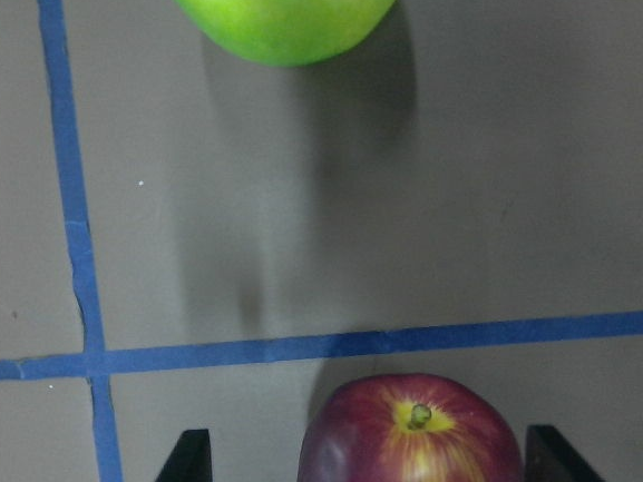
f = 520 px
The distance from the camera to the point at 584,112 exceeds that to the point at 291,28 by 4.7cm.
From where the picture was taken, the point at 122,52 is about 19.3cm away.
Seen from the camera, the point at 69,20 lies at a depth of 19.2cm.
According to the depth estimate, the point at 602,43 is 19.3cm from the camera.
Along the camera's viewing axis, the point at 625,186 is 19.9cm out.
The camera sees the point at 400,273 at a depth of 20.2cm.
